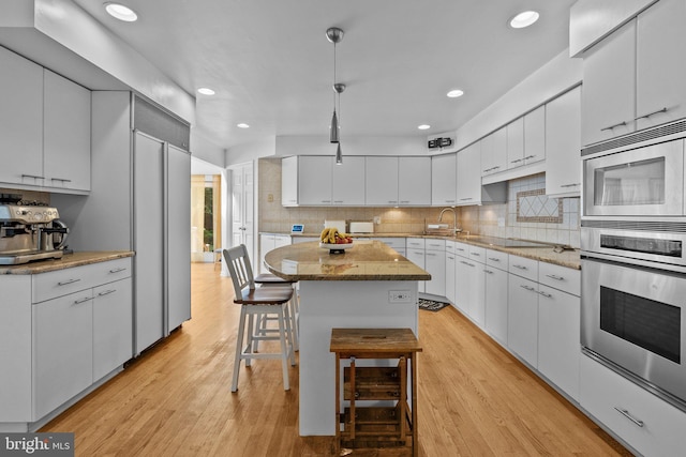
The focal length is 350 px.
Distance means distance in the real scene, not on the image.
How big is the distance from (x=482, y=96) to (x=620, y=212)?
2.32 m

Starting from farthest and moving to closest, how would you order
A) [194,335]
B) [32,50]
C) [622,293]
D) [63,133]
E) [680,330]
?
[194,335], [63,133], [32,50], [622,293], [680,330]

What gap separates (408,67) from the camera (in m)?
3.06

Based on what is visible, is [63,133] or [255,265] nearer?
[63,133]

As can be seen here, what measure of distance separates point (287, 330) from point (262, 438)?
0.94m

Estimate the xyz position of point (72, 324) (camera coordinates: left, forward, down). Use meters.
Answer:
(1.68, 2.18, 0.60)

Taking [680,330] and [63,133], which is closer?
[680,330]

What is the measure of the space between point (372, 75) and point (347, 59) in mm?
385

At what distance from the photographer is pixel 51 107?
95.1 inches

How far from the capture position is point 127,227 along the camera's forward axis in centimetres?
285

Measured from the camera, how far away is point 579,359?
2.13 metres

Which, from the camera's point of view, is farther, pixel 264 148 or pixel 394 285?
pixel 264 148

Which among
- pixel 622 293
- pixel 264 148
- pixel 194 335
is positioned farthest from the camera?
pixel 264 148

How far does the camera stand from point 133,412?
2150mm

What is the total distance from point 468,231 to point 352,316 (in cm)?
402

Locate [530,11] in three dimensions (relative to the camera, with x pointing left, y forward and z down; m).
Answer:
(-1.18, 2.21, -1.37)

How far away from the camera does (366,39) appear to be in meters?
2.57

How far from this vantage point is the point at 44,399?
1.97m

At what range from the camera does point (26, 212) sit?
2.12m

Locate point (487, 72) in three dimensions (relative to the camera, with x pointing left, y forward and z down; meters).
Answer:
(-1.28, 3.11, -1.38)

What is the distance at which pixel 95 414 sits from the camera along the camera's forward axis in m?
2.12

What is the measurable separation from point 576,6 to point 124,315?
3.73m

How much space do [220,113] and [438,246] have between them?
3404mm
